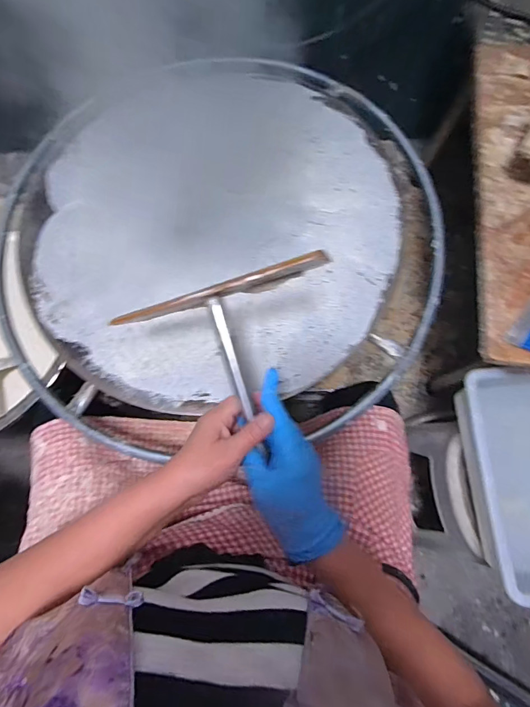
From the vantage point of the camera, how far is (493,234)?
59.2cm

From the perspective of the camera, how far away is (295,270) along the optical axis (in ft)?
1.199

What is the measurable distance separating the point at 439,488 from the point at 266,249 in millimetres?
575

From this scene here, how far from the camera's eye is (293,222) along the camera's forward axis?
591 mm

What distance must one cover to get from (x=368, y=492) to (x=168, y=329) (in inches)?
14.29

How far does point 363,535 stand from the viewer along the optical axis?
1.729 feet

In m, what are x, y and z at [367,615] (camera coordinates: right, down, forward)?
(0.097, 0.247, 0.380)

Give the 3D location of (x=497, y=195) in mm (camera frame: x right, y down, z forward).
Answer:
(355, -244, 610)

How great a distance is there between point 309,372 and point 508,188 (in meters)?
0.428

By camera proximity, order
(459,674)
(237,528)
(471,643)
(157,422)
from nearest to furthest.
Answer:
1. (459,674)
2. (237,528)
3. (157,422)
4. (471,643)

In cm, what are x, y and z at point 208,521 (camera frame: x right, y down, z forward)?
(-7.1, 20.5, 48.5)

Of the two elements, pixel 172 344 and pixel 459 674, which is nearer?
pixel 459 674

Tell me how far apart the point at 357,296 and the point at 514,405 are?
35.7 centimetres

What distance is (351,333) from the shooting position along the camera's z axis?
54.4 cm

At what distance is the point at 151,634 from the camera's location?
25.6cm

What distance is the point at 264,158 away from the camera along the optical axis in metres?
0.614

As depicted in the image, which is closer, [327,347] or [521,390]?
[327,347]

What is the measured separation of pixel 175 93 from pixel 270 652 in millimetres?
744

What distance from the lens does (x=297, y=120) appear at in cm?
62.5

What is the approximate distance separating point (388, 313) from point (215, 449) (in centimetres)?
91.0

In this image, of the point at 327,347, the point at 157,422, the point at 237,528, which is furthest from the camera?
the point at 157,422

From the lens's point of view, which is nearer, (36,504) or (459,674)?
(459,674)

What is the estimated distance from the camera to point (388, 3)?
34.47 inches
